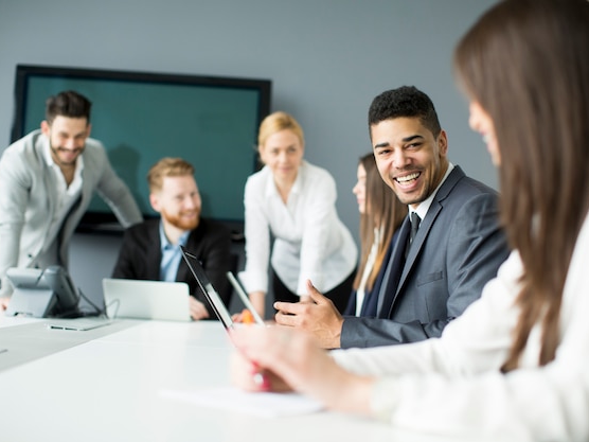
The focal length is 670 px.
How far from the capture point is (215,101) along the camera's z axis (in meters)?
4.22

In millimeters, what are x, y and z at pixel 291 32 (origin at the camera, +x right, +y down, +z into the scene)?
(-17, -1238, 4375)

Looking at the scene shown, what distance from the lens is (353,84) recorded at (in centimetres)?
434

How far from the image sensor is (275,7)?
14.4 ft

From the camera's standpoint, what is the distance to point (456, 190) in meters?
1.87

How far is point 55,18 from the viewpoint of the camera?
4447mm

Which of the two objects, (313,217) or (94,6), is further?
(94,6)

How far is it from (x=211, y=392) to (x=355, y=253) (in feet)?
9.33

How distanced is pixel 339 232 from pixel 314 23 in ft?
4.86

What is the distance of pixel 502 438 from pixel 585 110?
432mm

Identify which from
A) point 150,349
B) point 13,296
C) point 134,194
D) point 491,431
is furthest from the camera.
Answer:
point 134,194

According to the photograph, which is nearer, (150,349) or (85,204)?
(150,349)

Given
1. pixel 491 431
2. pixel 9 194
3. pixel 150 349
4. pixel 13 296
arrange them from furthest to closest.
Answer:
pixel 9 194
pixel 13 296
pixel 150 349
pixel 491 431

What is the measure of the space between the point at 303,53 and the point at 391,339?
3.04 metres

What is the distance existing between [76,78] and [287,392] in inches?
145

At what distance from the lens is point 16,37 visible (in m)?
4.46

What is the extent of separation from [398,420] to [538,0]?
59cm

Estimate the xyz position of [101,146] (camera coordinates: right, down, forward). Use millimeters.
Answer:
(-1211, -465, 4168)

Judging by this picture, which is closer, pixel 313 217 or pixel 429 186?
pixel 429 186

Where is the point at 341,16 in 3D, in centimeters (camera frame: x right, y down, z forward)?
(31, -134, 438)

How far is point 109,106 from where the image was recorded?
14.0ft

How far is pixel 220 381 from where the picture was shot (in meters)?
1.41

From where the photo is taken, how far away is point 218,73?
14.3ft
